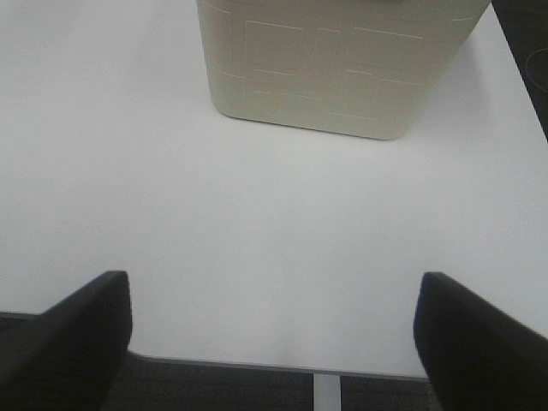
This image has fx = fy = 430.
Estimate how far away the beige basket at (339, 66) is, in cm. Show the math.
True size ≈ 21.1 cm
Opposite edges: (207, 69), (443, 69)
Size in the image = 443 - 207 = 236 px
Distance from the camera = focal length · true size / size in the image = 430 · 21.1 / 236 = 38.4 cm
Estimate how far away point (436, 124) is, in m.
0.484
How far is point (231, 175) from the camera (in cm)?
42.4
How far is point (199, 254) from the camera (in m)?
0.376
